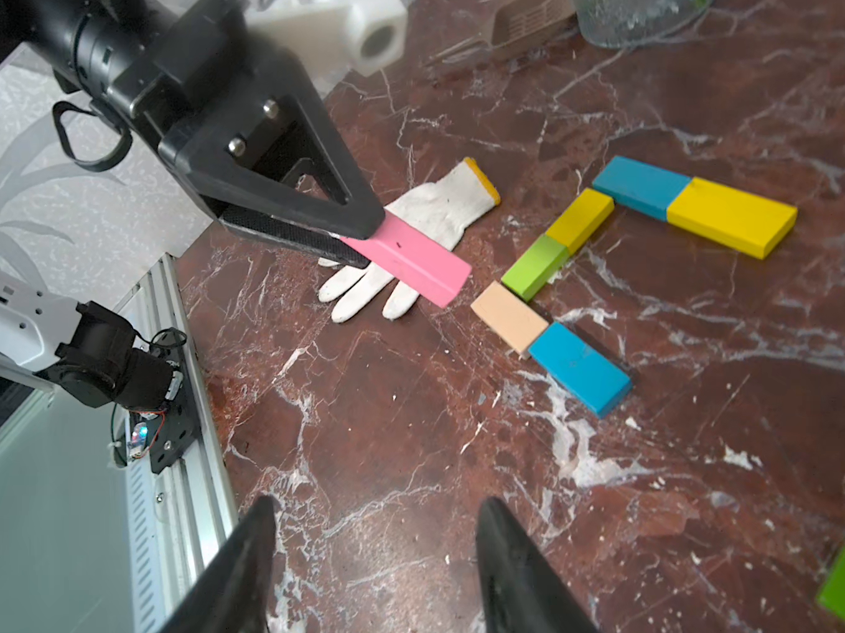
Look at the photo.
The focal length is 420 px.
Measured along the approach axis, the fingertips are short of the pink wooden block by 0.10m.
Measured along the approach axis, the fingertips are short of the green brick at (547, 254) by 0.24m.
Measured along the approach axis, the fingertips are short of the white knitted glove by 0.36m.
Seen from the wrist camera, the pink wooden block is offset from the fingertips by 0.01m right.
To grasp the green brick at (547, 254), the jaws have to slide right.
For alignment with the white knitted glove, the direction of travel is right.
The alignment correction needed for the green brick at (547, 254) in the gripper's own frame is 0.14m right and 0.05m down.
